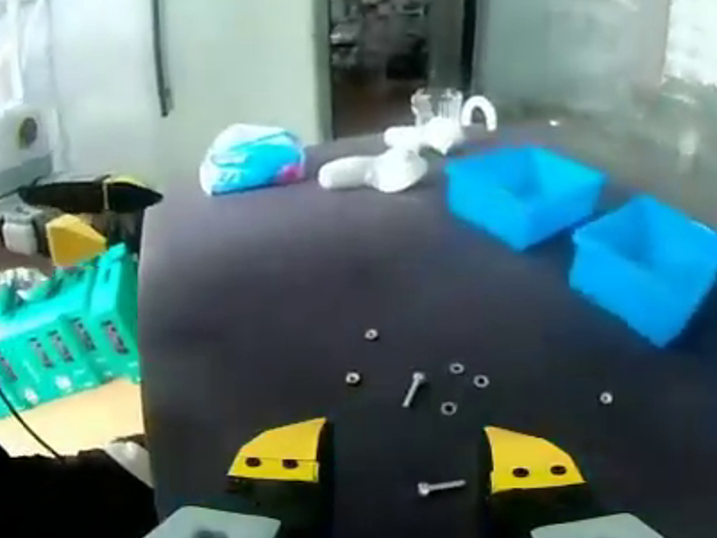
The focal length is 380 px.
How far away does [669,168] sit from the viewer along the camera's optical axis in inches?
16.90

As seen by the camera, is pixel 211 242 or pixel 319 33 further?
pixel 319 33

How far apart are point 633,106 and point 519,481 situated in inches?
24.97

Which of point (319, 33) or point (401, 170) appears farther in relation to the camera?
point (319, 33)

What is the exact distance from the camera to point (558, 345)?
0.243 meters

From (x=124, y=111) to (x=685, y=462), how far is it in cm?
187.0

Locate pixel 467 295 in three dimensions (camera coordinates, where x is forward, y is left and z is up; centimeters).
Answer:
(29.8, -8.8, -2.2)

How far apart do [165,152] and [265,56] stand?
606mm

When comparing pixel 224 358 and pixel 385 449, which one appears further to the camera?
pixel 224 358

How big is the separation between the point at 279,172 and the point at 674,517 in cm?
53.3

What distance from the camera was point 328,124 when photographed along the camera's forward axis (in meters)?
1.679

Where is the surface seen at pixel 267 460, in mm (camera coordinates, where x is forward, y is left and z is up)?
(81, 23, -45)

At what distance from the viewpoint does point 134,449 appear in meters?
0.315

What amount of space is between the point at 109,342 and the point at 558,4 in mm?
1460

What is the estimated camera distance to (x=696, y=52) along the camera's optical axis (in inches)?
12.06

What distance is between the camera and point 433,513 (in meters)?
0.162

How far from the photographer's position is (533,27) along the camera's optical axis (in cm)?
56.7

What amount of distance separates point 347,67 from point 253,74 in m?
0.413

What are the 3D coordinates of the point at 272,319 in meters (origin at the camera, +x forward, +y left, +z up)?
(0.291, 0.068, -0.039)

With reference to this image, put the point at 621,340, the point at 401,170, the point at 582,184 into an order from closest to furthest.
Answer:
the point at 621,340 < the point at 582,184 < the point at 401,170

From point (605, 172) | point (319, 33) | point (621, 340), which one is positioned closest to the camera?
point (621, 340)

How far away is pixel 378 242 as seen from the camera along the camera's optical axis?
0.370 meters

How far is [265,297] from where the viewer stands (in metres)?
0.313
